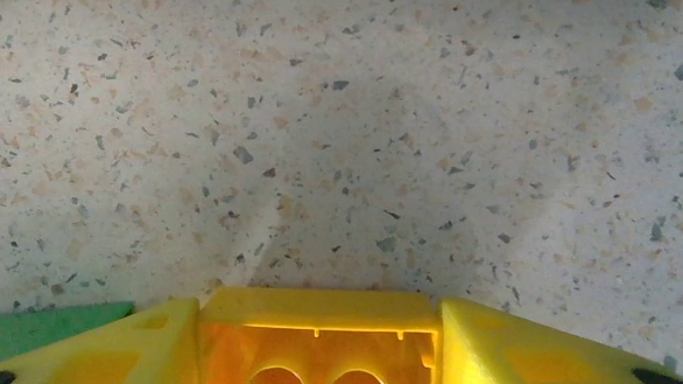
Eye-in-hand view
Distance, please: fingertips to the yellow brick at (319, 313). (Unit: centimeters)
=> 0.5 centimeters
